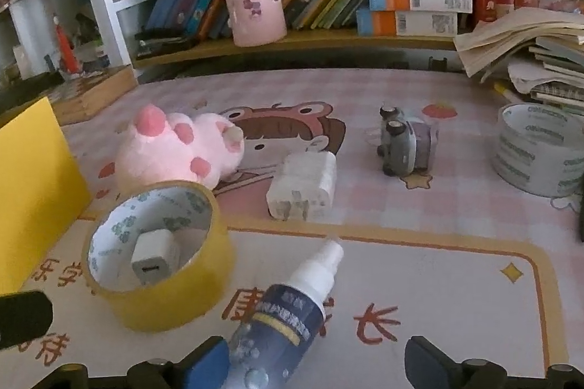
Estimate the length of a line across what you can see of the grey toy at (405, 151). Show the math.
True span ≈ 4.5 cm
Endpoints: (404, 178), (408, 119)
Span in the image = √((408 − 404)² + (178 − 119)²) = 59 px
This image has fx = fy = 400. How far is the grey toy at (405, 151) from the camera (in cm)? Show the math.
Distance = focal length × true span ÷ span in the image = 400 × 4.5 ÷ 59 = 30.5 cm
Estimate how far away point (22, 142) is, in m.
0.26
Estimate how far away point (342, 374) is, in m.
0.19
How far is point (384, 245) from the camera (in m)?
0.25
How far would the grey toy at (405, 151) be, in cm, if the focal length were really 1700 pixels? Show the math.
Distance = focal length × true span ÷ span in the image = 1700 × 4.5 ÷ 59 = 129.7 cm
